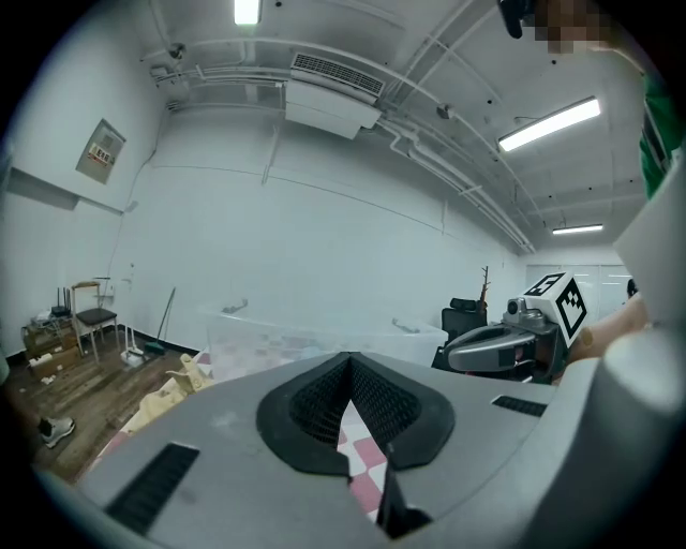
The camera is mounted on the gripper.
Input: depth from camera for the surface at (456, 284)
Measure in feet. Number only.
Output: 8.0
Input: Is distance camera to the surface at (300, 238) smaller than 2.8 feet? Write 1 for yes and 0 for no.
Output: 0
Input: In this picture, how far from the camera is the surface at (478, 219) in feet? Number only.
Output: 8.9
Input: I'd like to know the distance between the surface at (478, 219) and the surface at (300, 238). Measure in feet. Number only.
Output: 11.4
Input: Could you check if the surface at (258, 260) is closer to the camera than 10 feet? Write 1 for yes and 0 for no.
Output: 1
Input: Say the depth of the surface at (422, 194). Measure in feet. Number only.
Output: 7.3
Input: Need depth of the surface at (424, 226) from the camera. Measure in feet. Number only.
Output: 7.3
